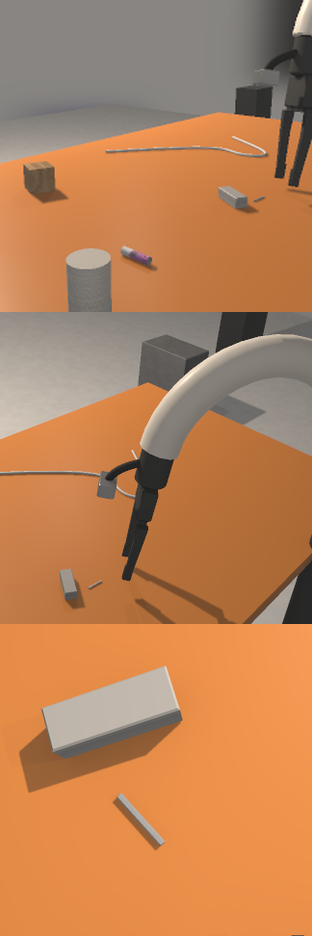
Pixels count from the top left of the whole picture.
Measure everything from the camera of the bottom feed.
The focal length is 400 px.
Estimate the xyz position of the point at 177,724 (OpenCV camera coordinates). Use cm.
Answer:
(1.0, -2.6, 19.0)

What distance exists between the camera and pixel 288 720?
0.601 feet

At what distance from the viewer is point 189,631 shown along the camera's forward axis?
19.5 centimetres

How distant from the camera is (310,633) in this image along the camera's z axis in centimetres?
18.7

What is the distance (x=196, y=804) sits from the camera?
18.4cm

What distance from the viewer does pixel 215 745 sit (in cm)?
18.7

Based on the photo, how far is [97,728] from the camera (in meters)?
0.18

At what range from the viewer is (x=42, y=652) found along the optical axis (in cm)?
20.5

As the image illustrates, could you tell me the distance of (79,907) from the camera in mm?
186
